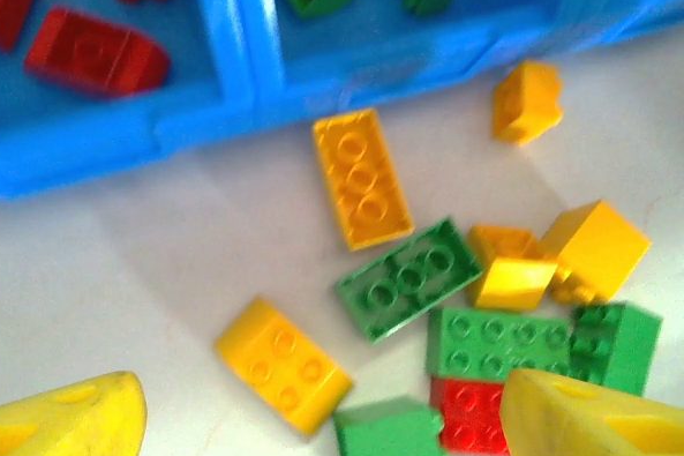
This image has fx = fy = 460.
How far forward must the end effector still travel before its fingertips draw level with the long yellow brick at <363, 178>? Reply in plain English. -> The gripper's remaining advance to be level with the long yellow brick at <363, 178> is 0.140 meters.
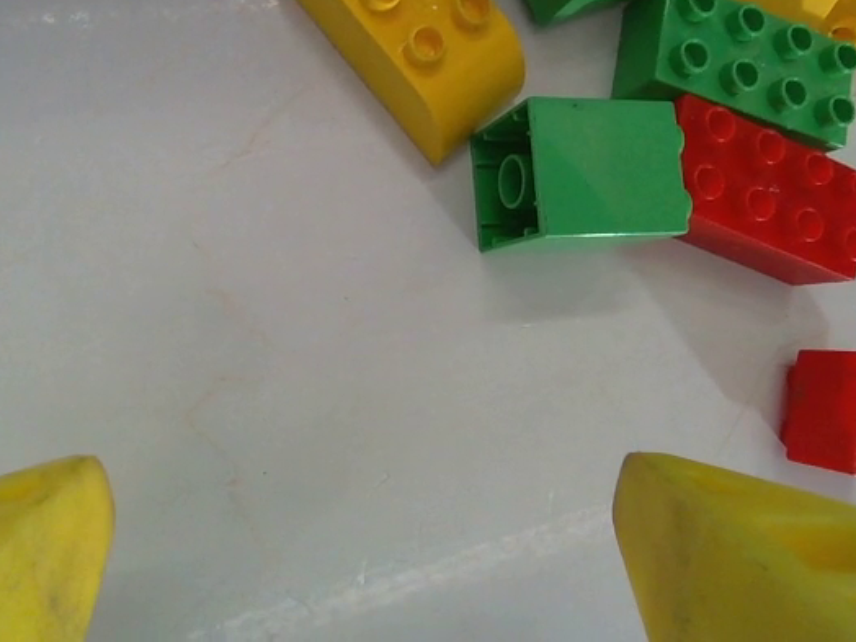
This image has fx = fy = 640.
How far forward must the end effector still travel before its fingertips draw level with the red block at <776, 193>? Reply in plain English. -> The gripper's remaining advance to be level with the red block at <776, 193> is 0.090 meters.
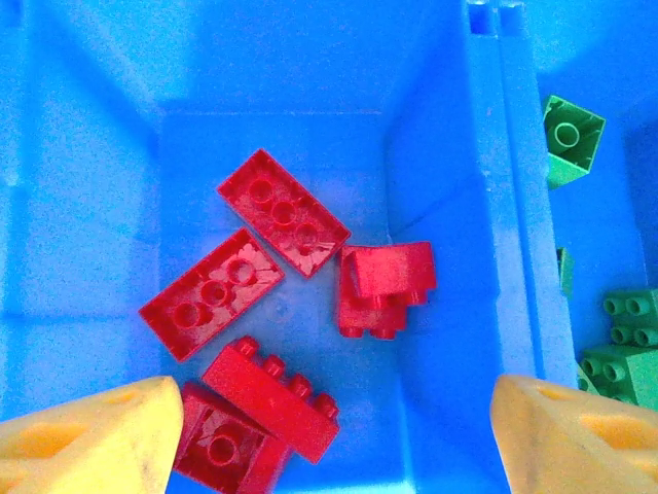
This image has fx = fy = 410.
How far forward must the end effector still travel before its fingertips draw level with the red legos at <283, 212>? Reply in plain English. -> The gripper's remaining advance to be level with the red legos at <283, 212> is 0.124 meters.
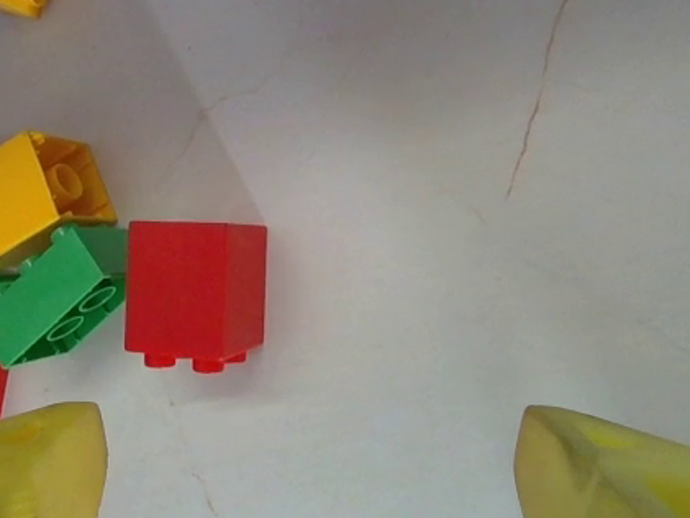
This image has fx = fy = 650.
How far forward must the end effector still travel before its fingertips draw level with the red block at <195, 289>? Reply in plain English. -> The gripper's remaining advance to be level with the red block at <195, 289> is 0.082 meters.
